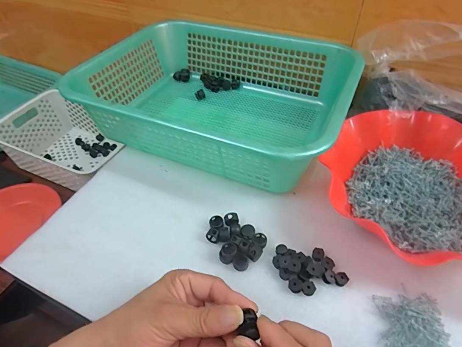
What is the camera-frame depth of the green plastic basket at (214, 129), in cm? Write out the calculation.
Edges: (81, 63), (334, 143)
Actual size across the view ≈ 41.5 cm
Size in the image = √((334 - 81)² + (143 - 63)²) = 265 px
Focal length ≈ 320 px
Distance from the camera = focal length × actual size / size in the image = 320 × 41.5 / 265 = 50.1 cm
